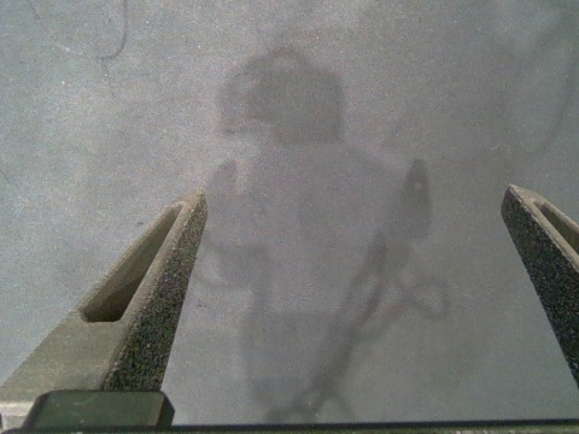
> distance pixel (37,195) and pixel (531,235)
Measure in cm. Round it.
23
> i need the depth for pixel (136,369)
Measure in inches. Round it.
3
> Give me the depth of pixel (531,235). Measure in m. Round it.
0.10
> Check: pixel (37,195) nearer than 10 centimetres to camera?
no
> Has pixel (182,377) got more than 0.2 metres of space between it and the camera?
yes
